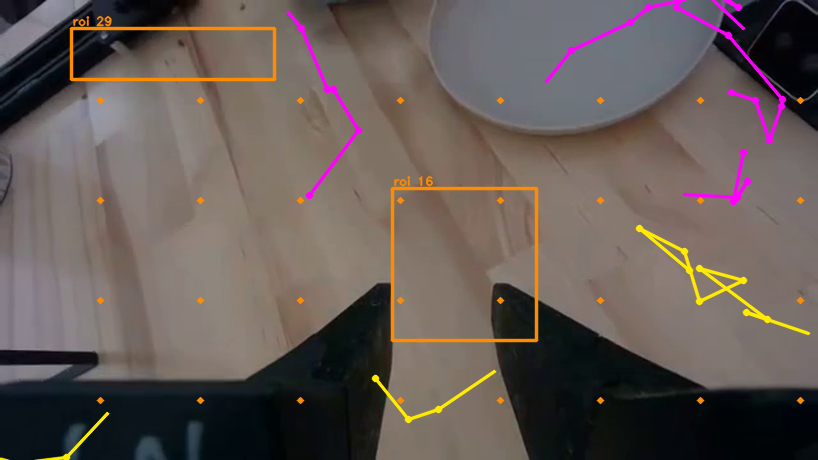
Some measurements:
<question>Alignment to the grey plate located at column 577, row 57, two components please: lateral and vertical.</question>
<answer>103 mm right and 73 mm up</answer>
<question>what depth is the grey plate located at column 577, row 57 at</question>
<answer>285 mm</answer>
